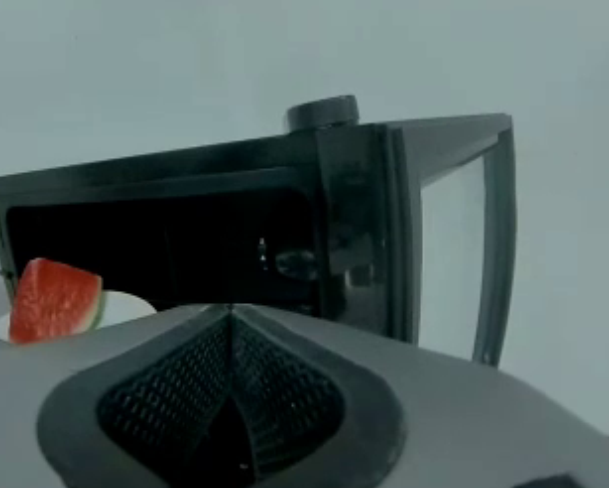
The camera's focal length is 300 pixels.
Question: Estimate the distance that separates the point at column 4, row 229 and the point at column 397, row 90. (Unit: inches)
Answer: About 29.4 in, straight-line.

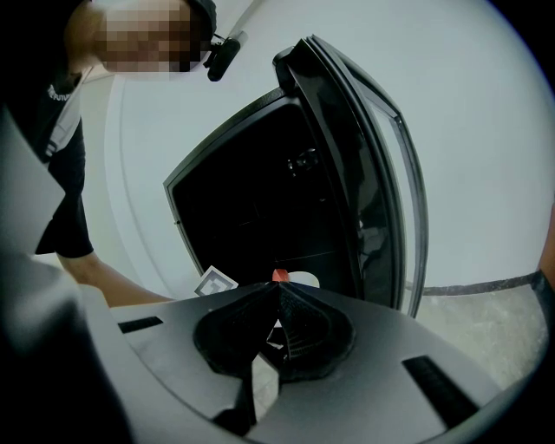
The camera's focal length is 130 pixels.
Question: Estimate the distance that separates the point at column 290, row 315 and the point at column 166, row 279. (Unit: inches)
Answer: About 27.4 in, straight-line.

